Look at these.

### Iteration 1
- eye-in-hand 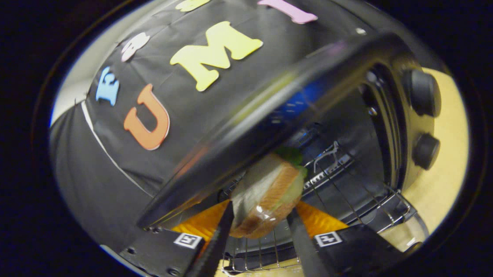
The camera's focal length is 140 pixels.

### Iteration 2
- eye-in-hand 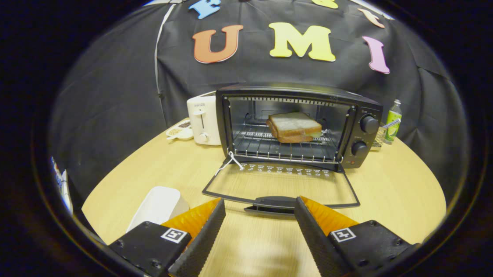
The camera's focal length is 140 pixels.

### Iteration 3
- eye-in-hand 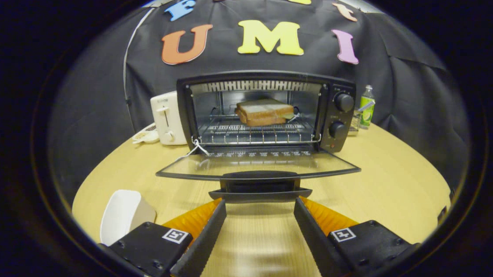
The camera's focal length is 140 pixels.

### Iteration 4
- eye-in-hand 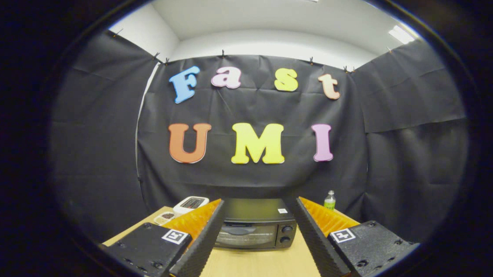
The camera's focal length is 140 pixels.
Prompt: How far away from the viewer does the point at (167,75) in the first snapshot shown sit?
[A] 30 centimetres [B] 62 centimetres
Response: B


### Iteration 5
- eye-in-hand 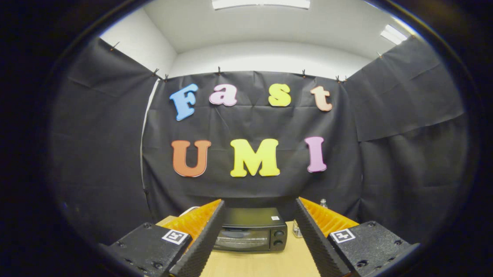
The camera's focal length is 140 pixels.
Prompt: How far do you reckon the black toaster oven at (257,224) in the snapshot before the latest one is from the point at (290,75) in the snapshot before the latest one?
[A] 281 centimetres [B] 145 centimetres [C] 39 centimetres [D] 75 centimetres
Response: B

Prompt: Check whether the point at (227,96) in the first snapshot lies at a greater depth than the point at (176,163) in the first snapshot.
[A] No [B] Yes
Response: A

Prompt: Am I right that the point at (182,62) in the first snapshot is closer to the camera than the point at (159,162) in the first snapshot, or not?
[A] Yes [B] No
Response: A

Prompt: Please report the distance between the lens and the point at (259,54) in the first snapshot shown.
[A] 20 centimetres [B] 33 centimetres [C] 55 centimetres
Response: C

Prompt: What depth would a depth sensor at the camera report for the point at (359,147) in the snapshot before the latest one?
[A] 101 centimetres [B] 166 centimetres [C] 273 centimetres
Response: A

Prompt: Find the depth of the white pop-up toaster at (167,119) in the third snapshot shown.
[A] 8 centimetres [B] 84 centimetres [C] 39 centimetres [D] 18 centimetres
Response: C

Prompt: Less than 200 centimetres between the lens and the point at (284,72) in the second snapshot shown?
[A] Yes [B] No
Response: A

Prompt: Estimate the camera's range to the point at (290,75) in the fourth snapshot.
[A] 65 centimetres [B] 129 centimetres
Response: B

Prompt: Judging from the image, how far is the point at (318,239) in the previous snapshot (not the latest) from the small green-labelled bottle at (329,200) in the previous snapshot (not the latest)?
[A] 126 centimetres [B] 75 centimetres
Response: B

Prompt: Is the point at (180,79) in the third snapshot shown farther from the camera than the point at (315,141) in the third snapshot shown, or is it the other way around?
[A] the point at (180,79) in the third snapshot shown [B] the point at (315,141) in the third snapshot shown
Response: B

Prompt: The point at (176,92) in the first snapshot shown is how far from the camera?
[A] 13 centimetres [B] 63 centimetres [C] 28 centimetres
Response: B

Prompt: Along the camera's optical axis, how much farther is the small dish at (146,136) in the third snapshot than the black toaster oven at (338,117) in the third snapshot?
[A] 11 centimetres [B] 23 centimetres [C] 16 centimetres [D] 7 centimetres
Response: B

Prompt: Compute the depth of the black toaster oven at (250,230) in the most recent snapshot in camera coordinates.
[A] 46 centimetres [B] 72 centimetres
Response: A

